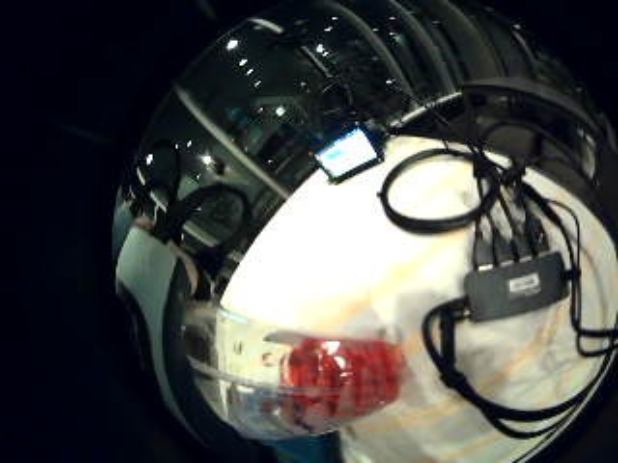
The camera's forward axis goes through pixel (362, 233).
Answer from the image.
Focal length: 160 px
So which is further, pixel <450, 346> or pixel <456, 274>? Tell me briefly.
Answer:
For pixel <450, 346> versus pixel <456, 274>, the deeper object is pixel <456, 274>.
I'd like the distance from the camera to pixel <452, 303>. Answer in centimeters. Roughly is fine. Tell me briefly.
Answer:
The camera is separated from pixel <452, 303> by 10cm.
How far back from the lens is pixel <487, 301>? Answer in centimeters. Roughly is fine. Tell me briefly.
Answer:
Measured from the camera, pixel <487, 301> is 8cm away.
